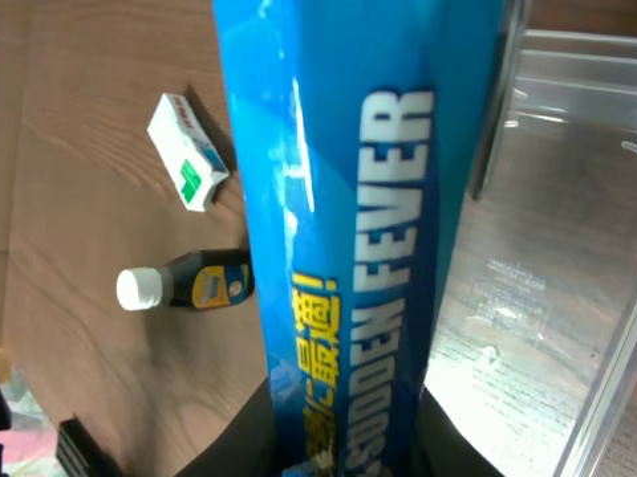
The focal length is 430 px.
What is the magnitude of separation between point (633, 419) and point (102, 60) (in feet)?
2.20

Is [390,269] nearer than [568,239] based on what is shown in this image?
Yes

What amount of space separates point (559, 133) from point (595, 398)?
5.75 inches

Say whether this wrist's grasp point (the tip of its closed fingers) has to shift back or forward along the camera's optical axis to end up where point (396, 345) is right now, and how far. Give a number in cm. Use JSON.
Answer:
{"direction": "back", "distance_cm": 3.9}

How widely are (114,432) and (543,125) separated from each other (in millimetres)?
619

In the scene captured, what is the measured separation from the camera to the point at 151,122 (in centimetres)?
46.0

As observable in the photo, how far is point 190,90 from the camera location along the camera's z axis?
457mm

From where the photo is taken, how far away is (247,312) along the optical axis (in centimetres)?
40.4

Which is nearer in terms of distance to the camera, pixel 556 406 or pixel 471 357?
pixel 556 406

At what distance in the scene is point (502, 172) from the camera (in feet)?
0.83

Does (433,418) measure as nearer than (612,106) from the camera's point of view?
Yes

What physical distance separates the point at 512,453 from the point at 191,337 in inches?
12.97

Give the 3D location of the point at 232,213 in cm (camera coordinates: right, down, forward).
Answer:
(-8.1, -2.3, 41.6)

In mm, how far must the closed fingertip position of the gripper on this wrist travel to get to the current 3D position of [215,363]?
371

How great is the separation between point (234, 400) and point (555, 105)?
1.203ft

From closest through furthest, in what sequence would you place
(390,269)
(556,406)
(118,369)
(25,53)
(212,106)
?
(390,269), (556,406), (212,106), (118,369), (25,53)

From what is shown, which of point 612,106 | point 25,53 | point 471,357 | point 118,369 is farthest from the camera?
point 25,53

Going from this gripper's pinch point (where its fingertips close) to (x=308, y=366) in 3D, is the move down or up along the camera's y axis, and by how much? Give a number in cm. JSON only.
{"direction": "up", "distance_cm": 1.8}

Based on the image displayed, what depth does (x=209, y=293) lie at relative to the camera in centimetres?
35.8

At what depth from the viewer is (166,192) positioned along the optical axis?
489 mm

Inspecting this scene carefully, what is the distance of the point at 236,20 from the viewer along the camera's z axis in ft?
0.15

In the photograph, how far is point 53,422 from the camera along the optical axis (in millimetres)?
721

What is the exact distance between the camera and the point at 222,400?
1.419ft

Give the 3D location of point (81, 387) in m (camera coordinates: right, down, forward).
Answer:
(-0.348, 0.220, 0.651)

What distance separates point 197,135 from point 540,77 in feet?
1.00

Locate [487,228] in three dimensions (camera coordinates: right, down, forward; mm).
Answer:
(104, -6, 259)

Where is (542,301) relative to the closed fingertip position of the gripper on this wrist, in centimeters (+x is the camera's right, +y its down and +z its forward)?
(12.3, 0.2, 14.5)
